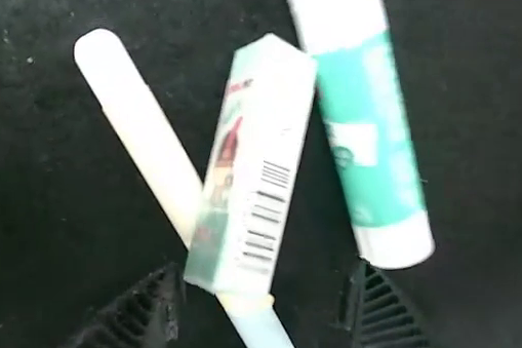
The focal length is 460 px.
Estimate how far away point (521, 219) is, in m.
0.145
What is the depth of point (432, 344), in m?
0.095
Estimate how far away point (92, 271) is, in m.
0.122
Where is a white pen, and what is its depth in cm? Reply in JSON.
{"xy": [144, 130], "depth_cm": 11.4}
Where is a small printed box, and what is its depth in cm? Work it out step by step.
Location: (251, 172)
Edges: (224, 293), (281, 39)
Size in the image = sqrt((281 - 224)^2 + (293 - 39)^2) = 260 px
Real size ≈ 5.8 cm
Distance from the camera = focal length * real size / size in the image = 460 * 5.8 / 260 = 10.3 cm
